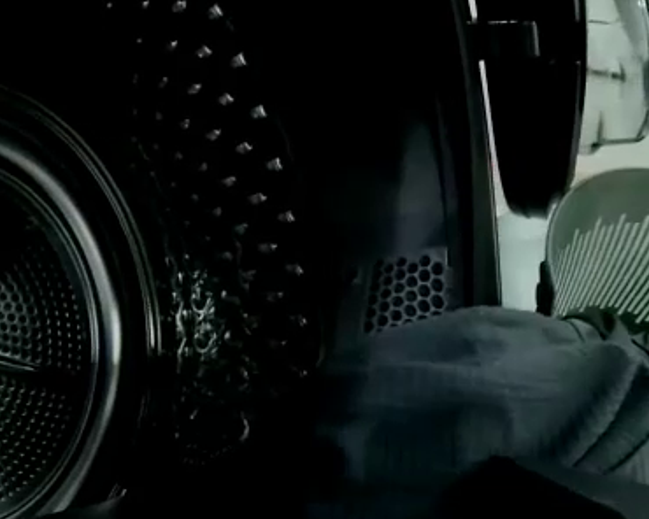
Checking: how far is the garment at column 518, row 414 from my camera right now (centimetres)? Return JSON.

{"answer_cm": 7.7}

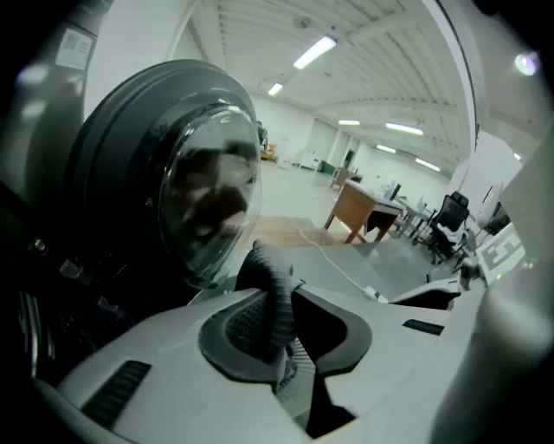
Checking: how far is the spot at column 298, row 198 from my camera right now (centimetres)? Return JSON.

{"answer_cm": 253.5}

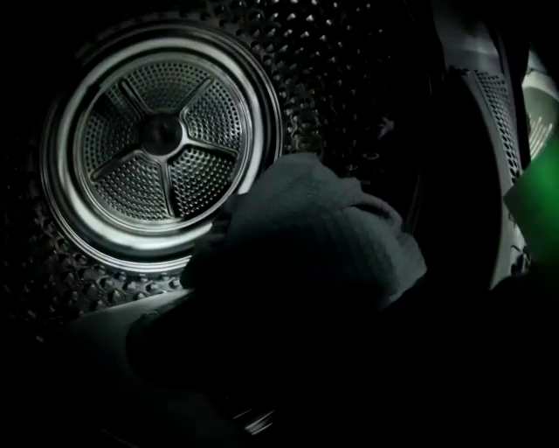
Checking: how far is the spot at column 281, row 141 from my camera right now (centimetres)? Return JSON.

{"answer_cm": 33.2}

